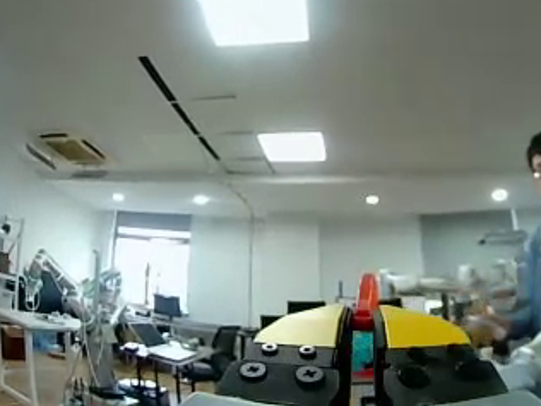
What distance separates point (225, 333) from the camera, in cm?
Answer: 317.7
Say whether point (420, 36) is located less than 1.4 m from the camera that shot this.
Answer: No
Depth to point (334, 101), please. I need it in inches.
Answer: 104.6
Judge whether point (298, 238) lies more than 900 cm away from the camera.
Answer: No
